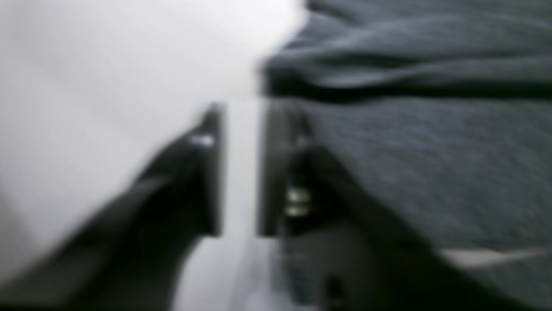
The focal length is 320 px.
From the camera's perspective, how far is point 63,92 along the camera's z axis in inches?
9.00

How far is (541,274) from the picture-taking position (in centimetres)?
20.2

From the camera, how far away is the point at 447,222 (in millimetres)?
202

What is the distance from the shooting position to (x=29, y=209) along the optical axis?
238 mm

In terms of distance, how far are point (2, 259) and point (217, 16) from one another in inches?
10.17

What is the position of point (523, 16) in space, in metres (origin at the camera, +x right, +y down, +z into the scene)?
(0.139, -0.079, 0.189)

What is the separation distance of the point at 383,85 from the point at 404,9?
4.7 cm

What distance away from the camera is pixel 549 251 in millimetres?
203

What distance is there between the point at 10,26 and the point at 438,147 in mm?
327

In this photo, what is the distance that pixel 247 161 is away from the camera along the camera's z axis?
0.21 m

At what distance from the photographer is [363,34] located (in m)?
0.20

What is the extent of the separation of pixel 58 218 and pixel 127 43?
14.4 centimetres

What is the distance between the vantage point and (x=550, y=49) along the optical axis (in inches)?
7.39

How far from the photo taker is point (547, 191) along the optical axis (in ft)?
0.66

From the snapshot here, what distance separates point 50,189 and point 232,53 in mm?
175

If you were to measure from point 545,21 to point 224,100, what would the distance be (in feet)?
0.63

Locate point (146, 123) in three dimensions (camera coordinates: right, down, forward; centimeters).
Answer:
(-9.3, -2.3, 22.3)

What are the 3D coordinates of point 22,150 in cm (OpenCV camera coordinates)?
(-20.1, -0.4, 23.5)
